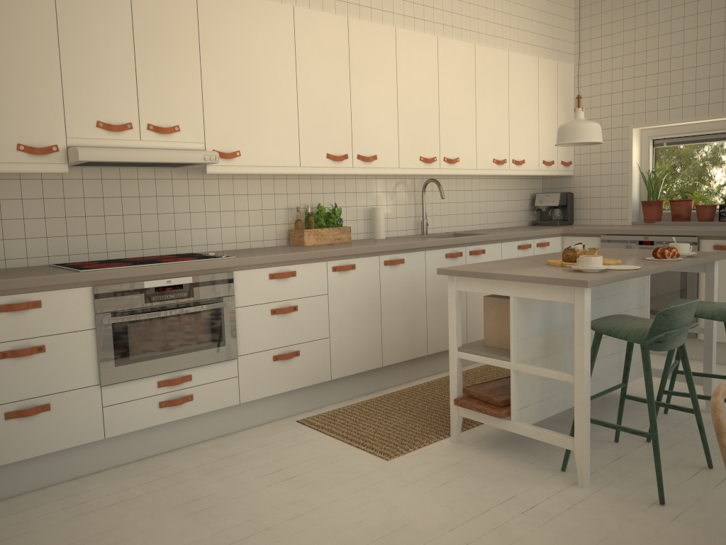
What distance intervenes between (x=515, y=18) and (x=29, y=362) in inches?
165

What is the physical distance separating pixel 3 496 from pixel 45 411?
380 mm

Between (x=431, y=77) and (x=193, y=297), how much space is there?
2.35 metres

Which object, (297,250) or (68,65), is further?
(297,250)

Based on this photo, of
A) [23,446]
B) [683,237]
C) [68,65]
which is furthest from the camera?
[683,237]

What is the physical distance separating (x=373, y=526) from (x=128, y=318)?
142 centimetres

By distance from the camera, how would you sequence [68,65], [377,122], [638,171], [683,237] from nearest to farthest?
[68,65], [377,122], [683,237], [638,171]

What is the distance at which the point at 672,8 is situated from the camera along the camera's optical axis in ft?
15.9

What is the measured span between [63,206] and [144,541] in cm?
175

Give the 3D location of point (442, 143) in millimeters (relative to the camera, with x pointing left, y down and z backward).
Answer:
(-562, -882, -4469)

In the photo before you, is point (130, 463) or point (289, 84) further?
point (289, 84)

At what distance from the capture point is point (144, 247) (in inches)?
137

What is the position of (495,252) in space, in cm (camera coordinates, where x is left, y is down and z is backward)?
(-97, -11, -458)

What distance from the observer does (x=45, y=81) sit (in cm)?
280

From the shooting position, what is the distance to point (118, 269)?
9.20 feet

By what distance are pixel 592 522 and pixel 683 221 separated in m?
3.38

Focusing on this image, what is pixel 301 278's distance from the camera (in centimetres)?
348

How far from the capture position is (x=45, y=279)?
2.61 meters

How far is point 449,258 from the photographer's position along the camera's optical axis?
4257mm

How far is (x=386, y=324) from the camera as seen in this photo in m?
3.92

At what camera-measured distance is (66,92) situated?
286cm

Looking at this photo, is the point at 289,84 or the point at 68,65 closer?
the point at 68,65

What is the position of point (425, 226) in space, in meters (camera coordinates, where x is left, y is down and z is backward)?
(-0.47, -0.32, -4.75)
